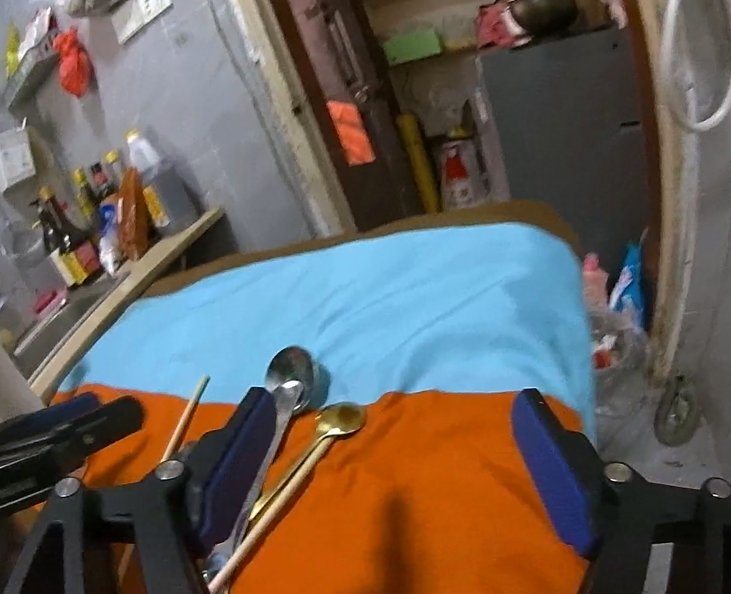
Prompt: Camera-to-gold spoon at pixel [339, 420] range? Report lengths in inches. Answer in JSON.
Response: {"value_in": 8.2}

Prompt: Camera-to-floor at pixel [684, 466] range? Report lengths in inches. Answer in JSON.
Response: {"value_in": 24.4}

Prompt: Camera-to-point at [214, 206] range? Report lengths in inches. Answer in JSON.
Response: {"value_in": 31.9}

Prompt: Camera-to-point at [429, 21] range? Report lengths in inches. Answer in JSON.
Response: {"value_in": 59.4}

Prompt: Camera-to-point at [404, 379] range? Report lengths in inches. Answer in JSON.
Response: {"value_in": 8.4}

Prompt: Camera-to-point at [669, 426] range? Report lengths in inches. Answer in JSON.
Response: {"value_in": 27.5}

Prompt: is the point at [486, 152] more distant from the lens than the point at [244, 220]
Answer in JSON.
Response: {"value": true}

